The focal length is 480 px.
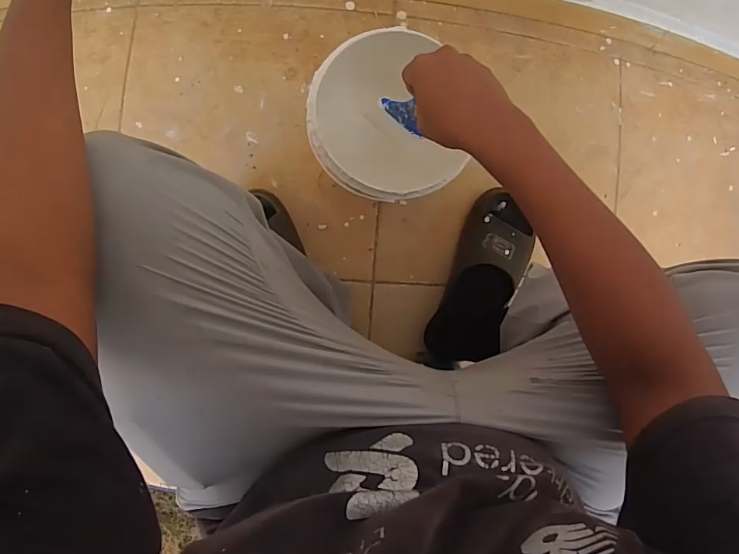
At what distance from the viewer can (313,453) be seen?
327 millimetres

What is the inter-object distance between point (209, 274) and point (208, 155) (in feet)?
1.32

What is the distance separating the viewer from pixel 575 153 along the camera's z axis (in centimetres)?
69.6

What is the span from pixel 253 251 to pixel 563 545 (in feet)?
0.90

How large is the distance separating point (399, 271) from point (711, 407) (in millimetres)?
495

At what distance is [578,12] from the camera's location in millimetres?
619

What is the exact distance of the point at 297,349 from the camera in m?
0.33

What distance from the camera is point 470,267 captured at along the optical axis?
658 millimetres

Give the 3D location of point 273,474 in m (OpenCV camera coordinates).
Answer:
(-0.072, 0.150, 0.335)

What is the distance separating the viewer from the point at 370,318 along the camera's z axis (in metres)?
0.71

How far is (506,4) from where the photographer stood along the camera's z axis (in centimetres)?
60.0

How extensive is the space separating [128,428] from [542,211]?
1.089 ft

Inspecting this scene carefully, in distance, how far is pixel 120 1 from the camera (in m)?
0.58

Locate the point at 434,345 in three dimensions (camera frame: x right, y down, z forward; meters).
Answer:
(0.094, 0.099, 0.686)

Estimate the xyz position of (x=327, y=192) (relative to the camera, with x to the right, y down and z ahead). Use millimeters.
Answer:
(-59, -118, 664)

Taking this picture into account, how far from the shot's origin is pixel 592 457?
0.38m
